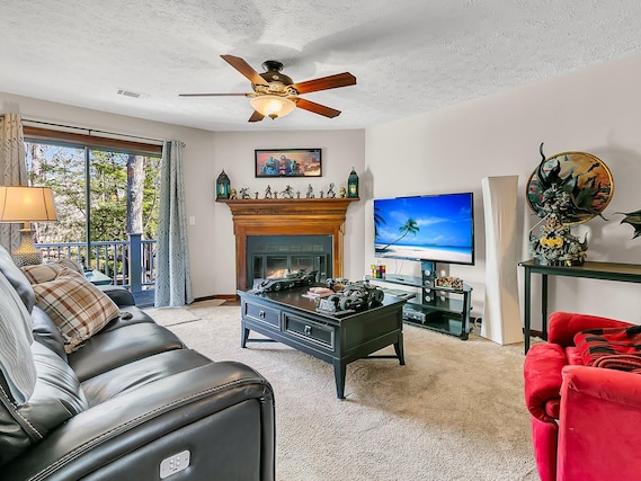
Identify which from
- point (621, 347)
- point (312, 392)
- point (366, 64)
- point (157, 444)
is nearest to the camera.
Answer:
point (157, 444)

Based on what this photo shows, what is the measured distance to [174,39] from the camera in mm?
2444

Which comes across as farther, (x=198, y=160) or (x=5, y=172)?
(x=198, y=160)

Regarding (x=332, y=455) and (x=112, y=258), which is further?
(x=112, y=258)

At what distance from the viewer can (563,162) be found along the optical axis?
3.00 m

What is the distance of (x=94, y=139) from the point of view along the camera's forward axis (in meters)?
4.06

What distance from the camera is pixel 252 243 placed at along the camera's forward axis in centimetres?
497

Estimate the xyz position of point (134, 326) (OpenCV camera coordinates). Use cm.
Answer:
(-111, 51, 212)

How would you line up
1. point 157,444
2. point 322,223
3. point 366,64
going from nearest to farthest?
point 157,444 → point 366,64 → point 322,223

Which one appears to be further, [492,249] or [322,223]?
[322,223]

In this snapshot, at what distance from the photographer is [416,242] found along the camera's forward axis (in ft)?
13.2

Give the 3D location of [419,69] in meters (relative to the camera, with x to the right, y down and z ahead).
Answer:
(0.83, -1.42, 2.93)

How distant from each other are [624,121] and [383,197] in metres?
2.47

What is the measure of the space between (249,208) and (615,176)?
392 cm

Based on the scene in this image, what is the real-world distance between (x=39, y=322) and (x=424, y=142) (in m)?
3.88

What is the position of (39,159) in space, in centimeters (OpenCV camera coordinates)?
(-309, -89, 392)

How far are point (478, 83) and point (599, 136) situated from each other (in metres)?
1.09

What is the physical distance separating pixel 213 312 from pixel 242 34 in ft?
10.1

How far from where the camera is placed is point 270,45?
252 centimetres

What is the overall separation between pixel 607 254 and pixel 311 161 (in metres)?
3.38

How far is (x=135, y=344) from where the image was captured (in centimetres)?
183

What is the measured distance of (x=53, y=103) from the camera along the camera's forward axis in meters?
3.76

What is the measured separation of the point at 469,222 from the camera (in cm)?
353
